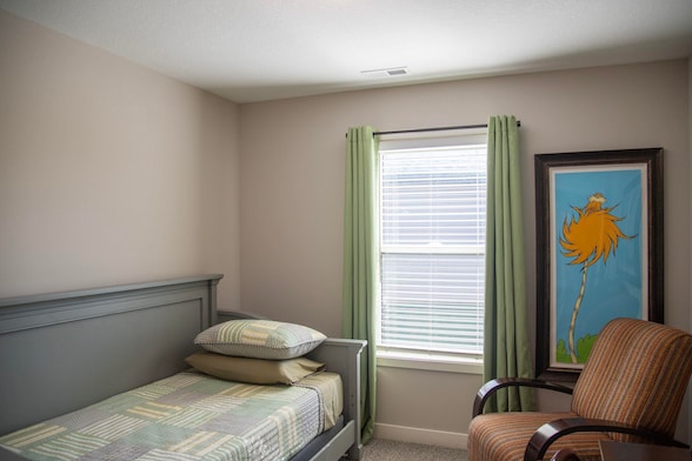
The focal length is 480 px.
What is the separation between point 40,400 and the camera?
2367mm

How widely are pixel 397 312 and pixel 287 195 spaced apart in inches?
49.2

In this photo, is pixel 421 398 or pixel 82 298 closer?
pixel 82 298

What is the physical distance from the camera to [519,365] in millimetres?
3070

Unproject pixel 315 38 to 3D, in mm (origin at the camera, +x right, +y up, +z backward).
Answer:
(-164, 1053, -2656)

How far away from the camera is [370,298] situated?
345cm

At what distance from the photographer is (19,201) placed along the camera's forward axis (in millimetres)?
2376

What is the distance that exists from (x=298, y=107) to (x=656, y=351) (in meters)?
2.87

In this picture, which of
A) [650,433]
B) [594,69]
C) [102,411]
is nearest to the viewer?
[650,433]

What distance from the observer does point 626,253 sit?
295 cm

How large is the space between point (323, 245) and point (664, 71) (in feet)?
8.28

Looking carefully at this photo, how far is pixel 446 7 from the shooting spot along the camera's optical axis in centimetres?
230

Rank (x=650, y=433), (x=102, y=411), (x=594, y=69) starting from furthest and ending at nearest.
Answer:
(x=594, y=69) > (x=102, y=411) > (x=650, y=433)

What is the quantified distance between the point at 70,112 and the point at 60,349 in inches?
49.2

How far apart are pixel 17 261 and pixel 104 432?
921 mm

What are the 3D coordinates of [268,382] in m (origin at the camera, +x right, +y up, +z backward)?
(-0.45, -0.90, -2.86)

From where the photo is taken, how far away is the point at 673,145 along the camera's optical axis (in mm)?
2907

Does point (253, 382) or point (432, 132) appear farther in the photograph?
point (432, 132)

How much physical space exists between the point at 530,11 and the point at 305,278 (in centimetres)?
238

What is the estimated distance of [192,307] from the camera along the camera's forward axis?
338 cm

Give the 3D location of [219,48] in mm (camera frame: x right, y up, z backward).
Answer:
(-729, 1048, -2806)

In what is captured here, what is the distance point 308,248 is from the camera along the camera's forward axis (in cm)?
378

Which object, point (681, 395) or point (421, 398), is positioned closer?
point (681, 395)
